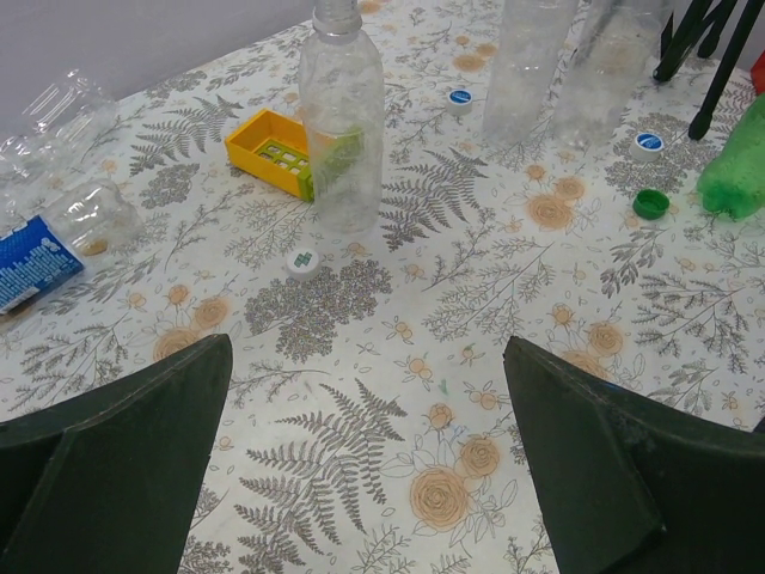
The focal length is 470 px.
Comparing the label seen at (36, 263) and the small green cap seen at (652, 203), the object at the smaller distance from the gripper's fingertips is the label.
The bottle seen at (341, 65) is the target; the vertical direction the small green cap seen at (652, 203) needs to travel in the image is up.
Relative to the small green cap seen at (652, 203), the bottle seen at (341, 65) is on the left in the image.
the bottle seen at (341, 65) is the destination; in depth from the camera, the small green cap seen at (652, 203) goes closer
